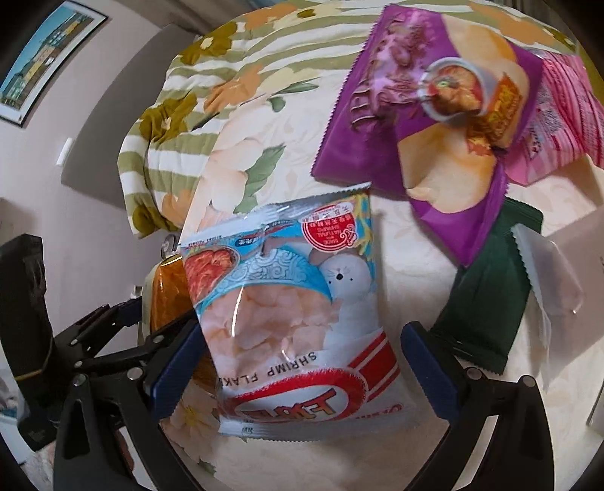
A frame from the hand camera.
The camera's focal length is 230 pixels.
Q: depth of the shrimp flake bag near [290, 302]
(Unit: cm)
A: 9.4
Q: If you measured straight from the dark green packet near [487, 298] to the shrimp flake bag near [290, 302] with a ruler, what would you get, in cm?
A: 9.9
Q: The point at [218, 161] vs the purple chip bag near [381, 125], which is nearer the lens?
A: purple chip bag near [381, 125]
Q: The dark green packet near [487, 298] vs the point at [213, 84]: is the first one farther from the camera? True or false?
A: False.
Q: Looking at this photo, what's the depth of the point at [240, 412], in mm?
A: 85
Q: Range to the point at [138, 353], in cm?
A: 9.1
